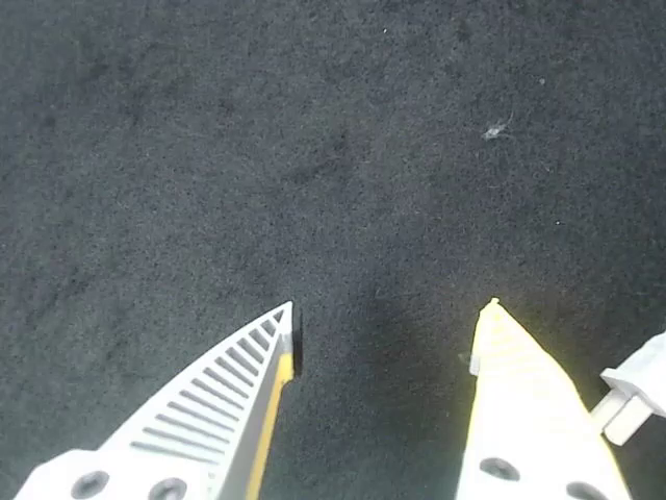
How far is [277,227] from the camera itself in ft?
0.550

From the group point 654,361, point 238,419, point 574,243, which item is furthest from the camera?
point 574,243

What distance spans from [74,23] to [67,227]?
78mm

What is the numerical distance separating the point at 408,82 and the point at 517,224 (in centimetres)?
6.3

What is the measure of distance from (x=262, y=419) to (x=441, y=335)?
0.081m

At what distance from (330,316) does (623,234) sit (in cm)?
10.3

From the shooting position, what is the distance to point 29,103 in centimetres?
17.7

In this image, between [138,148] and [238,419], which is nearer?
[238,419]

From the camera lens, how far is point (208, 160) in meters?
0.172

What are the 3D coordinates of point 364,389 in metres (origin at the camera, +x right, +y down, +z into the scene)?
(0.015, 0.049, 0.160)

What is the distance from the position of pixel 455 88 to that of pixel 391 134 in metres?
0.028

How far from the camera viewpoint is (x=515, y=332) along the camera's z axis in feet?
0.371

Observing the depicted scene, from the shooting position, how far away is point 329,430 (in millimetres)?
160

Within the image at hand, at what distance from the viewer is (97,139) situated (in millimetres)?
175

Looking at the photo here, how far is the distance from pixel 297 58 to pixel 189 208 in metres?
0.067

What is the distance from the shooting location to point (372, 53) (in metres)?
0.171

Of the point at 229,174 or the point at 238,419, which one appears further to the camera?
the point at 229,174

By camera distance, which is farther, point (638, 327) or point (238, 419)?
point (638, 327)

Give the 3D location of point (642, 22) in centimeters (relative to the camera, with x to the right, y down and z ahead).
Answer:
(11.3, -7.8, 16.6)

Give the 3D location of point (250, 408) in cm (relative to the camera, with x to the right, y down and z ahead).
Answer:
(-1.4, 3.2, 9.1)

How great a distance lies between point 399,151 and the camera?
16.7 centimetres

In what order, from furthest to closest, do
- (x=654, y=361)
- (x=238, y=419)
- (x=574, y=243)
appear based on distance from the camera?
(x=574, y=243)
(x=654, y=361)
(x=238, y=419)

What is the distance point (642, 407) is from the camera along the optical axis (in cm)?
13.6
